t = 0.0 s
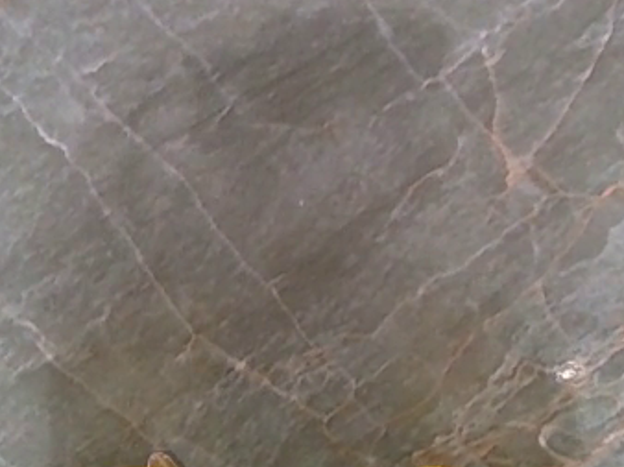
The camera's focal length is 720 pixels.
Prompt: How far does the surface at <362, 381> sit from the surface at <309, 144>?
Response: 3.0 centimetres.

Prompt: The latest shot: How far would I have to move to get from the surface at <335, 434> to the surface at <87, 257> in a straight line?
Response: 3.8 centimetres.

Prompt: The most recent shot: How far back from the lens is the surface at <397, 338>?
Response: 8.9 centimetres.

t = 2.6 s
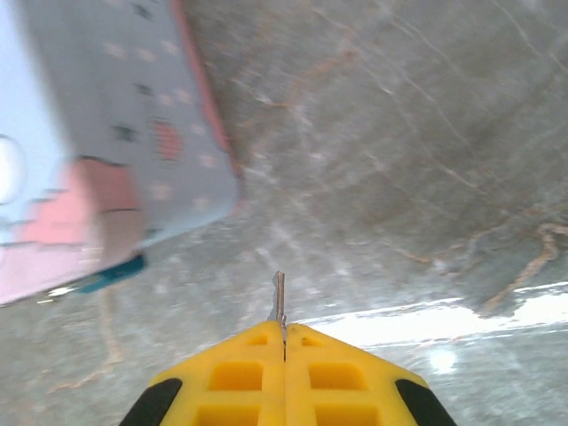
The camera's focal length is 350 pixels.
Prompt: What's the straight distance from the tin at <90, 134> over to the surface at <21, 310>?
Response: 22.7 centimetres.

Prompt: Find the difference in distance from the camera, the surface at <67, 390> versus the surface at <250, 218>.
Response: 8.7 centimetres.

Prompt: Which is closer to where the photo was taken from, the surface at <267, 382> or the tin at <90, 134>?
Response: The surface at <267, 382>.

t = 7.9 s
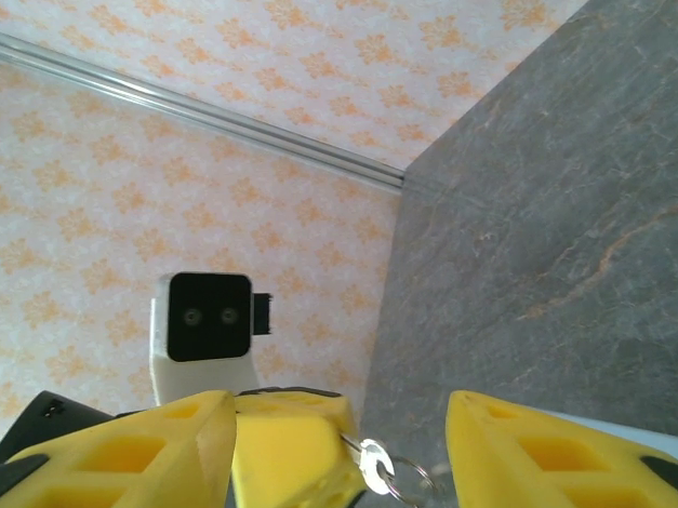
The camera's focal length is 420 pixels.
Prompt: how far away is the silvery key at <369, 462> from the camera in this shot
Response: 12.5 centimetres.

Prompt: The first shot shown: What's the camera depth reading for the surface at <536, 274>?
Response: 8.8 centimetres.

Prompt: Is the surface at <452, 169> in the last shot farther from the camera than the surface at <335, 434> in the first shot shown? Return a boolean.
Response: True

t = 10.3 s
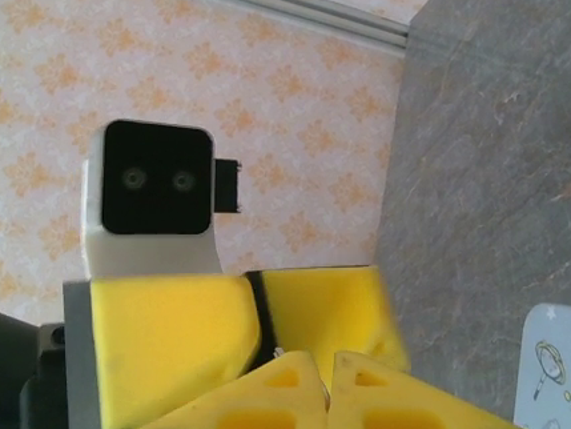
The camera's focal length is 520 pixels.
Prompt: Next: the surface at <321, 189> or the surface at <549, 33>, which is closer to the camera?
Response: The surface at <549, 33>.

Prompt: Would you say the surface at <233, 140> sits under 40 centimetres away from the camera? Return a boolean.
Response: False

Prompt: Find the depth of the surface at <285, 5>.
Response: 76.4 centimetres.

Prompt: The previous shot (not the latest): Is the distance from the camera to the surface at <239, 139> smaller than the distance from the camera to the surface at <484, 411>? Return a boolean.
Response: False

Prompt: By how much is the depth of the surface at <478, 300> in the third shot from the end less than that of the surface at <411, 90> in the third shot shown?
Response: 49.9 centimetres.

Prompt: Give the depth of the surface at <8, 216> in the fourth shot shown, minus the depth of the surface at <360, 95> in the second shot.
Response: 57.2 centimetres.

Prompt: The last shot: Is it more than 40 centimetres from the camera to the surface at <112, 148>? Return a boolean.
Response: False

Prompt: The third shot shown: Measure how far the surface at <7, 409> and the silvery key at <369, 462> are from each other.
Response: 71.9 centimetres.

